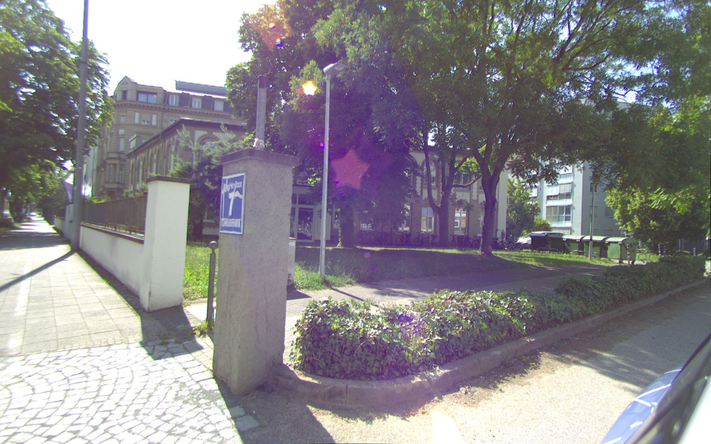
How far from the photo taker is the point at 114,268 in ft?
26.9

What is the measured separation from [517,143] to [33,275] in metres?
14.1

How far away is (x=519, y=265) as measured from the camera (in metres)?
13.4

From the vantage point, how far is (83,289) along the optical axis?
6.86 metres

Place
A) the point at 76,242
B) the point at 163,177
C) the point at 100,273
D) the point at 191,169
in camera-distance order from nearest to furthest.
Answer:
the point at 163,177
the point at 100,273
the point at 76,242
the point at 191,169

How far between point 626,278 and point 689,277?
5.59 metres

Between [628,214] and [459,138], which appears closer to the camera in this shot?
[459,138]

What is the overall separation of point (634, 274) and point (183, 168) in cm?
1938

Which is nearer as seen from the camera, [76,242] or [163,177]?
[163,177]

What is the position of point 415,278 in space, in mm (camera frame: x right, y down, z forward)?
(1654, 1495, 9354)

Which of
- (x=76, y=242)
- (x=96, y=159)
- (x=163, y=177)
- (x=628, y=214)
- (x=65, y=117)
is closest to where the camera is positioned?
(x=163, y=177)

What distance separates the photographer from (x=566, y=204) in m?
52.4

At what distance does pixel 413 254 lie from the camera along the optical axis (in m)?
15.3

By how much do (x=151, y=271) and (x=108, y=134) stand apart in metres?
56.1

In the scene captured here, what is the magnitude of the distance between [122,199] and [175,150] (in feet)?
66.6

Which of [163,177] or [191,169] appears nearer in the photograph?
[163,177]

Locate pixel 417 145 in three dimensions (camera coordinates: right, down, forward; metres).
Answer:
(3.64, -3.78, 19.97)

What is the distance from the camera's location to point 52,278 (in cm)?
798

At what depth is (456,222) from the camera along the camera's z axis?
3035 centimetres

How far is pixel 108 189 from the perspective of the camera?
157 feet

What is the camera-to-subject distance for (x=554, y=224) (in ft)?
178

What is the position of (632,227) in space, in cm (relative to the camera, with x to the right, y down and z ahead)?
(2710, 87, 3538)

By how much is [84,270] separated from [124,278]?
9.09 feet
